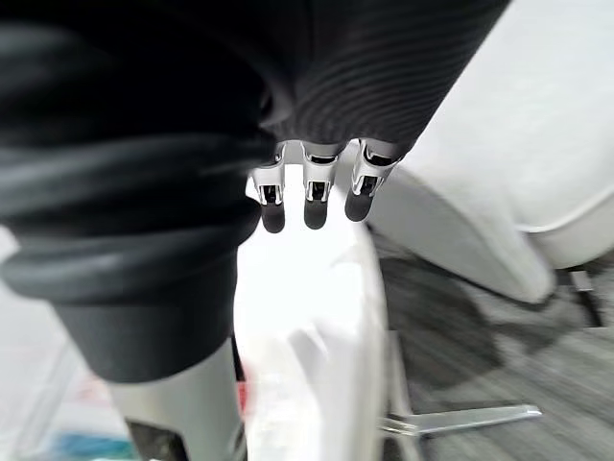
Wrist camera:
Query: The spot at pixel 549,129 and the spot at pixel 510,402: which one is nearer to the camera?
Result: the spot at pixel 549,129
Query: What's the z-distance of the spot at pixel 504,273 from the camera? Report lengths in centimeters. Round it.
Result: about 35 cm
Query: Camera-to-spot at pixel 602,359 range? Report lengths in centimeters. Round it.
Result: about 45 cm
Query: what is distance of the spot at pixel 198,378 to the camera
Report lengths in centimeters. Round it.
Result: about 6 cm
Query: Estimate how far the spot at pixel 549,129 lies from the spot at pixel 198,378 in the physical scene. Report lengths in centimeters. Round it.
Result: about 37 cm
Query: Range to the spot at pixel 141,431? Report lengths in centimeters. Round it.
Result: about 6 cm
Query: what is distance of the spot at pixel 62,144 to the camera
Report lengths in centimeters. Round it.
Result: about 4 cm
